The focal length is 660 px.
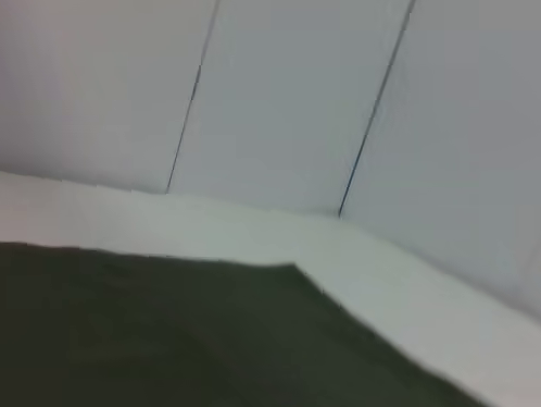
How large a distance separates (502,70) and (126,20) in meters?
0.577

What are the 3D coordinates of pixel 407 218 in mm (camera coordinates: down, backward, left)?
(26, -1162, -240)

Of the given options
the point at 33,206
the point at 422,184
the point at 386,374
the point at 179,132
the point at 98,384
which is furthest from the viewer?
the point at 422,184

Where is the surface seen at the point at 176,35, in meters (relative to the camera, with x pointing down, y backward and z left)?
(-0.239, -0.956, 0.134)

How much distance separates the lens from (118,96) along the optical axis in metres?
0.938

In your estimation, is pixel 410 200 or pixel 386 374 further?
pixel 410 200

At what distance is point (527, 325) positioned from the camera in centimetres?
93.1

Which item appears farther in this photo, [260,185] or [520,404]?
[260,185]

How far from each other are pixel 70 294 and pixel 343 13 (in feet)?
2.414

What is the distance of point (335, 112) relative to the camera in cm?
118.2

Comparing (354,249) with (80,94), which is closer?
(80,94)

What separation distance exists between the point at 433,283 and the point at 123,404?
66.8 cm

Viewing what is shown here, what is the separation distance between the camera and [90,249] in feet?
2.237

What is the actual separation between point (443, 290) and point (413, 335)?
26.5 centimetres

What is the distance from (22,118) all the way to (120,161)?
15.0 centimetres

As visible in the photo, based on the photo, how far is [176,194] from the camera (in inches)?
40.84

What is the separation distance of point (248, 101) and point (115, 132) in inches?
8.82

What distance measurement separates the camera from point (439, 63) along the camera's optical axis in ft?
3.757

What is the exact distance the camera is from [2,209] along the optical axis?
0.729 m

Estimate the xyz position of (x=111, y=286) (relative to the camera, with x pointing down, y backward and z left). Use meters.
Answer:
(0.077, -0.607, 0.147)

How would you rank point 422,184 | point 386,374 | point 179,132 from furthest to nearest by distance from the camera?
point 422,184 → point 179,132 → point 386,374

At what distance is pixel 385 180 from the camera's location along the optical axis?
120.8 centimetres

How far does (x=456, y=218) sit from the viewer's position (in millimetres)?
1091
